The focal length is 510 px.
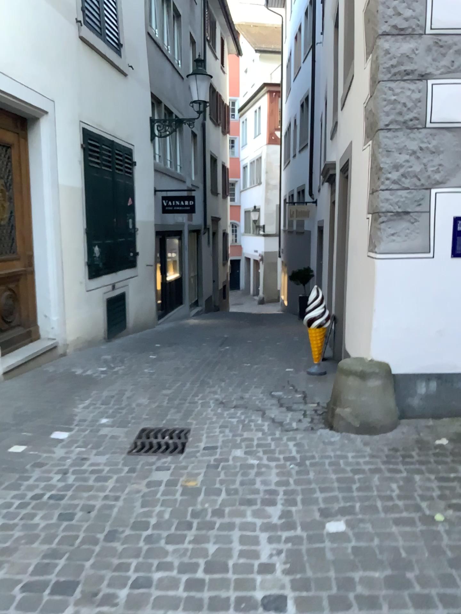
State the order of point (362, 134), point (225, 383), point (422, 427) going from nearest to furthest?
1. point (422, 427)
2. point (362, 134)
3. point (225, 383)

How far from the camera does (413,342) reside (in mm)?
3613

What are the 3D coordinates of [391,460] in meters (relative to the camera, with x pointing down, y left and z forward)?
(0.94, -0.95, 3.02)

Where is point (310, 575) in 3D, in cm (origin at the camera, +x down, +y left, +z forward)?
(108, -31, 201)

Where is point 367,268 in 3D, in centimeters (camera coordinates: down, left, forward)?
(-23, -99, 369)

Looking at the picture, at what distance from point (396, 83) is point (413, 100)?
0.16m

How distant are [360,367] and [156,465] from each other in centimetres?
153

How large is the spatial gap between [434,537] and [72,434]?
8.05 feet

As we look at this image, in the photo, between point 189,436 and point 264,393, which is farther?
point 264,393

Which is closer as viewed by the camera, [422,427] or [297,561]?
[297,561]

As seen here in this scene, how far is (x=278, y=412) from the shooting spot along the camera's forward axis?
4043 mm

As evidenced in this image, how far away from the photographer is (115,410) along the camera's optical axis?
419 centimetres

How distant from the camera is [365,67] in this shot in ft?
13.0

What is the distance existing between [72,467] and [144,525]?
2.81ft

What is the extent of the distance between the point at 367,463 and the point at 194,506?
1.06 meters

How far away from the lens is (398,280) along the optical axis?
3.56 meters

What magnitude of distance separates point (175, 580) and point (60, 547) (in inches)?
22.7

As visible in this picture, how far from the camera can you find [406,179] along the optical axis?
3494 millimetres

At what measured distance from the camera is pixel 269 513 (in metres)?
2.50

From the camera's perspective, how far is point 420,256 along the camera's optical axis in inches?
140

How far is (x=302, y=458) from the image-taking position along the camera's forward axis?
3121 mm

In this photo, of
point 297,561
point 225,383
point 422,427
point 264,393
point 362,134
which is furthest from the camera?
point 225,383
